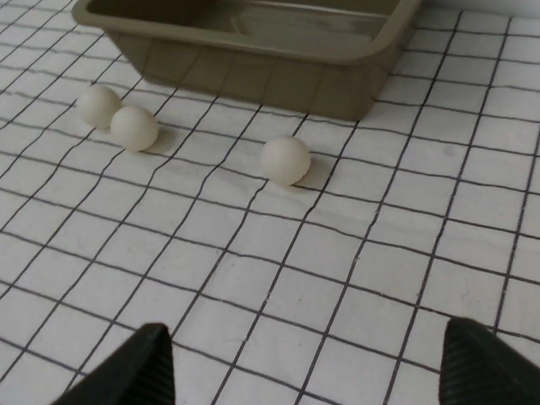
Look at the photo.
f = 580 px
Operator: dist point (103, 175) to the balls @ (284, 159), in centimetres?
Robot: 17 cm
Operator: dist point (97, 178) to point (207, 3), in centimetres?
Robot: 28 cm
Operator: dist point (420, 123) to point (72, 44), in centimetres?
Robot: 42 cm
Operator: dist point (237, 45) to point (53, 323), in centimetres?
Robot: 25 cm
